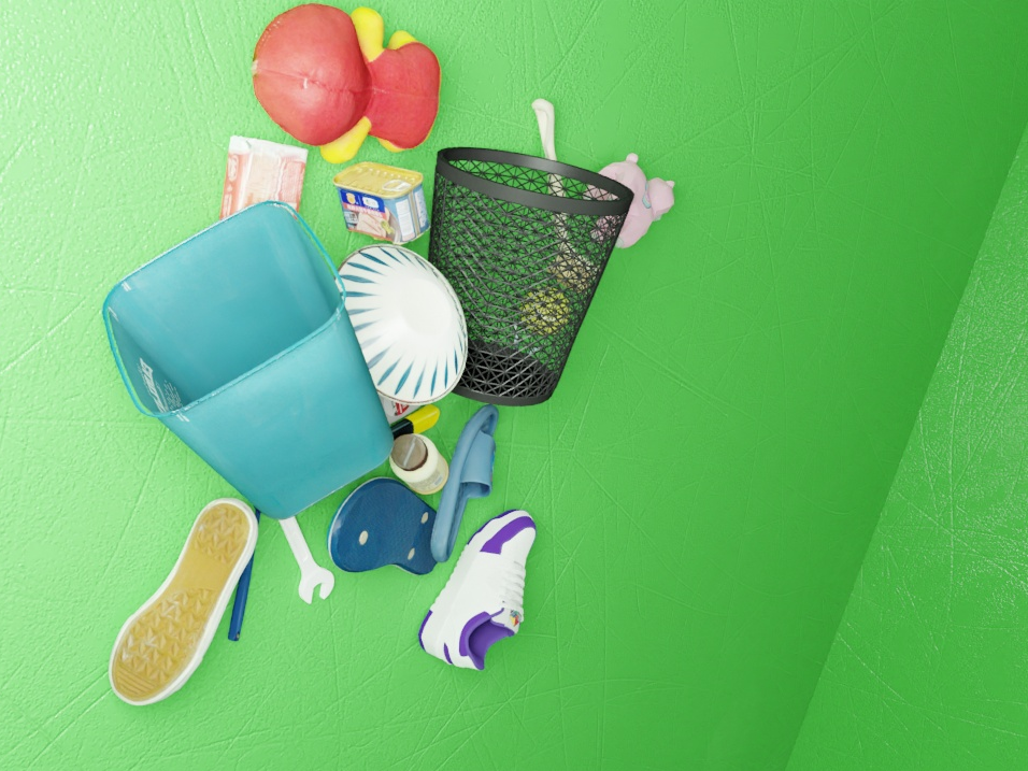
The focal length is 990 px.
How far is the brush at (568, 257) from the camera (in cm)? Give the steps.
Edge pixels: (552, 103), (576, 294)
Actual span across the line of sight ~ 24.4 cm
Span in pixels = sqrt((576 - 552)**2 + (294 - 103)**2) = 193 px
Depth = focal length * actual span / span in pixels = 990 * 24.4 / 193 = 125.2 cm
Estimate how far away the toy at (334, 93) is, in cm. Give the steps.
Edge pixels: (252, 82), (440, 82)
Actual span across the line of sight ~ 17.9 cm
Span in pixels = 440 - 252 = 188 px
Depth = focal length * actual span / span in pixels = 990 * 17.9 / 188 = 94.3 cm
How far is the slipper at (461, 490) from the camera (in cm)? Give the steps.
Edge pixels: (492, 405), (445, 562)
Actual span across the line of sight ~ 21.1 cm
Span in pixels = sqrt((492 - 445)**2 + (562 - 405)**2) = 164 px
Depth = focal length * actual span / span in pixels = 990 * 21.1 / 164 = 127.4 cm
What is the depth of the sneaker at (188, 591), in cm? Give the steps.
Edge pixels: (252, 509), (121, 701)
Actual span across the line of sight ~ 24.1 cm
Span in pixels = sqrt((252 - 121)**2 + (701 - 509)**2) = 232 px
Depth = focal length * actual span / span in pixels = 990 * 24.1 / 232 = 102.8 cm
